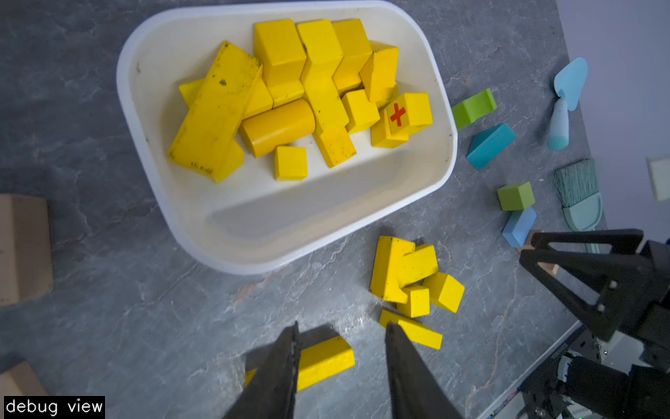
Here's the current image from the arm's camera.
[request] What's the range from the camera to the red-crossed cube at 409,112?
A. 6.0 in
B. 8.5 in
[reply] B
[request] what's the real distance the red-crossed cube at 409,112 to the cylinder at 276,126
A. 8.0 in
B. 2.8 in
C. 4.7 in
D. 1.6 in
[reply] C
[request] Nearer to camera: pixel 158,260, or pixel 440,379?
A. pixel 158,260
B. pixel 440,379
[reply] A
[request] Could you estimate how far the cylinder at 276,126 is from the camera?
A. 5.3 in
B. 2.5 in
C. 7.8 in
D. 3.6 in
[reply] C
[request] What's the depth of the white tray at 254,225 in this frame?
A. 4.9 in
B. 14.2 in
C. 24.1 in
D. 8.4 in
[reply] D
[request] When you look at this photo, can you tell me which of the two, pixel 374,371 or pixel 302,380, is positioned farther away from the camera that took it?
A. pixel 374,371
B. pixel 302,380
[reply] A
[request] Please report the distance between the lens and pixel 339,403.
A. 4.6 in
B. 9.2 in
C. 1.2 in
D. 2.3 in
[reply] B
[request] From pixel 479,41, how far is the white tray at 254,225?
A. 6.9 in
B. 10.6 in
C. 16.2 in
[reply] C
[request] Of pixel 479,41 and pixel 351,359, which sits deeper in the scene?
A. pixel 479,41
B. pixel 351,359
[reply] A
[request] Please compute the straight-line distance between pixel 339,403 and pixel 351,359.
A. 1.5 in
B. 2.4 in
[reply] B
